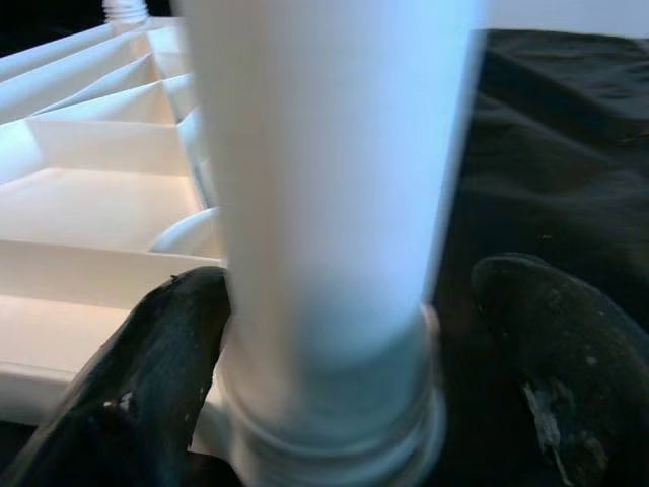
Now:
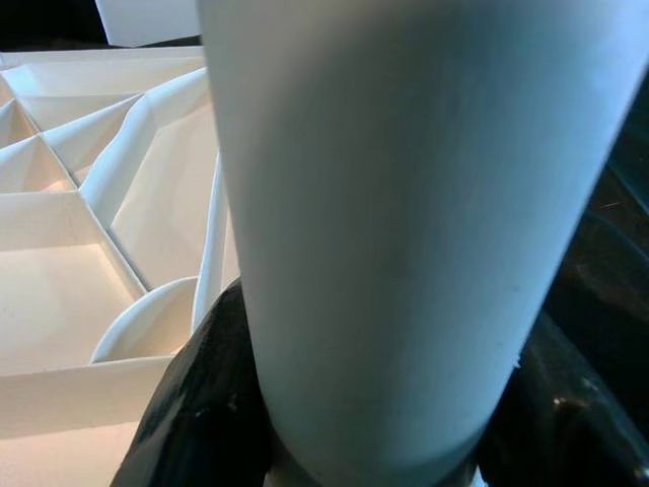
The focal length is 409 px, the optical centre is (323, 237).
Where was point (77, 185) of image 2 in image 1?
[178, 121]
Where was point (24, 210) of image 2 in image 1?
[135, 133]
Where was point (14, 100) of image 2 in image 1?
[151, 54]
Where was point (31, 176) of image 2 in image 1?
[148, 111]
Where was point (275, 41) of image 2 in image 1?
out of view
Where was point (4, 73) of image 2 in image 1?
[150, 33]
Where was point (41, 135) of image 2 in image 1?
[163, 81]
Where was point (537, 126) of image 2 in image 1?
out of view
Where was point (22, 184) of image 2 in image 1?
[140, 116]
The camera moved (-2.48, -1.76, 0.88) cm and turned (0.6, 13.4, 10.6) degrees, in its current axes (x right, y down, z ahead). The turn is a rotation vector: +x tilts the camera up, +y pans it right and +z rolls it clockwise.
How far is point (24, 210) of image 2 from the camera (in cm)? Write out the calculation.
Same point in image 1: (135, 133)
Lens distortion: small
Without the rotation = (135, 133) rotated by (-0.6, -13.4, -10.6) degrees = (-16, 173)
Parallax in x = -16 - 24 = -40 px
Pixels from centre = -16 - 323 = -339 px
Depth = (focal length · move right - pixels from centre · move ahead) / parallax = (409 · (-2.48) - (-339) · 0.88) / (-40) = (-1014.32 - (-298.32)) / (-40) = -716 / (-40) = 17.9 cm
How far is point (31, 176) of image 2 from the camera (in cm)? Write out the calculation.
Same point in image 1: (148, 111)
Lens distortion: small
Without the rotation = (148, 111) rotated by (-0.6, -13.4, -10.6) degrees = (-4, 146)
Parallax in x = -4 - 31 = -35 px
Pixels from centre = -4 - 323 = -327 px
Depth = (focal length · move right - pixels from centre · move ahead) / parallax = (409 · (-2.48) - (-327) · 0.88) / (-35) = (-1014.32 - (-287.76)) / (-35) = -726.56 / (-35) = 20.8 cm
